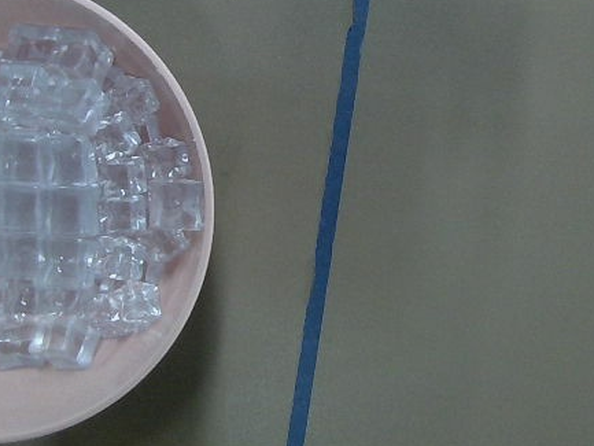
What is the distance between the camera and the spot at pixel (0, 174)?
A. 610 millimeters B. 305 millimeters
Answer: B. 305 millimeters
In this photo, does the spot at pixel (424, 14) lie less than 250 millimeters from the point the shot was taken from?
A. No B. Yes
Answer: A. No
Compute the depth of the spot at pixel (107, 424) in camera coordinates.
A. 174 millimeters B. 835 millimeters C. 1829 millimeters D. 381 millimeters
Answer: D. 381 millimeters
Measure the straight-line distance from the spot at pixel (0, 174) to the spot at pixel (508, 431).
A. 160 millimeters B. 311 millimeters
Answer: B. 311 millimeters
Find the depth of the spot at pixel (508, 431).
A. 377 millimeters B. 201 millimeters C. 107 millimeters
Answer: A. 377 millimeters
